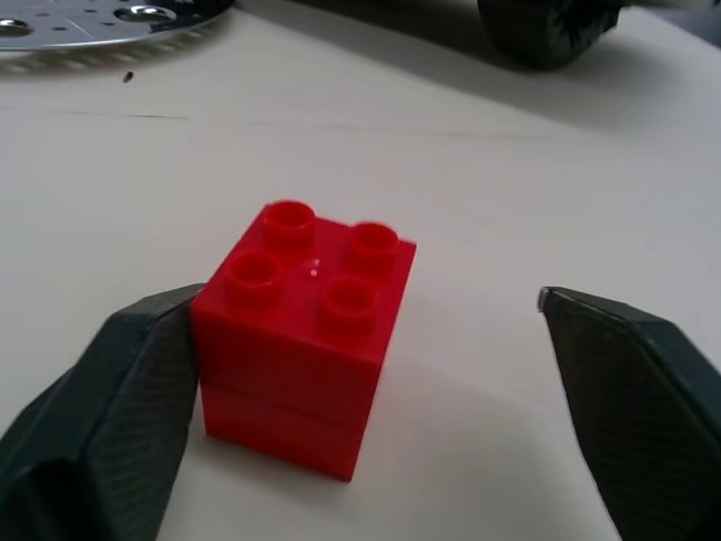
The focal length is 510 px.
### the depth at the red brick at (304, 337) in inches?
Seen from the camera, the red brick at (304, 337) lies at a depth of 3.0 in.

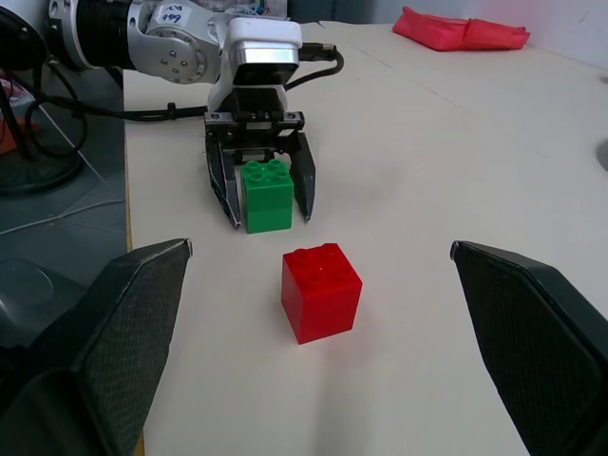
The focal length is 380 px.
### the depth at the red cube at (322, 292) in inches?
Seen from the camera, the red cube at (322, 292) lies at a depth of 6.9 in.

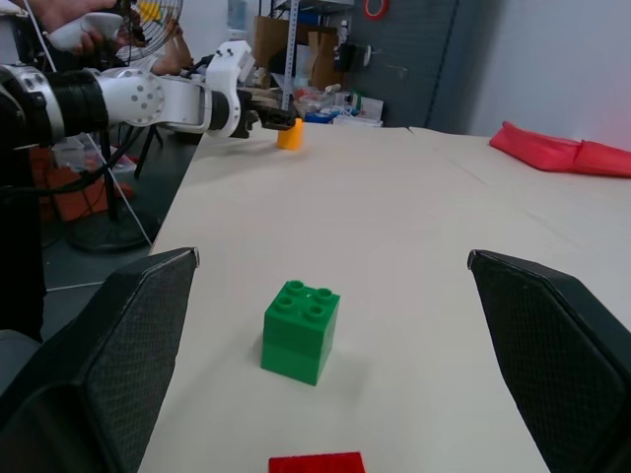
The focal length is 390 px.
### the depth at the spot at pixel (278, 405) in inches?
Seen from the camera, the spot at pixel (278, 405) lies at a depth of 7.3 in.

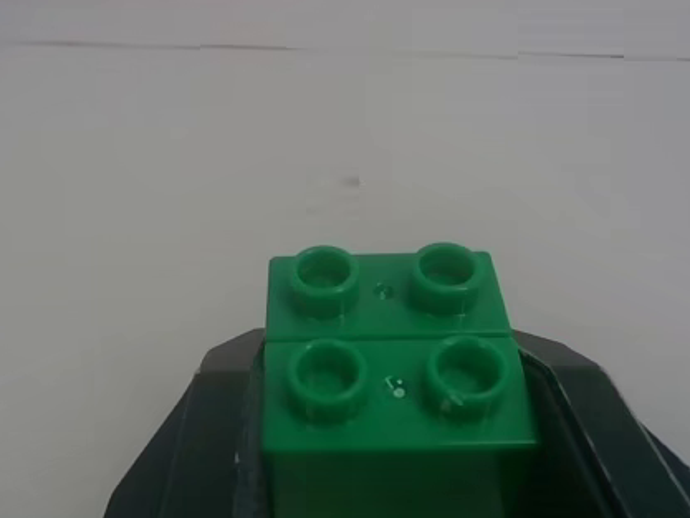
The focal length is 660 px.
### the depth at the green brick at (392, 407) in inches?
Seen from the camera, the green brick at (392, 407) lies at a depth of 2.9 in.

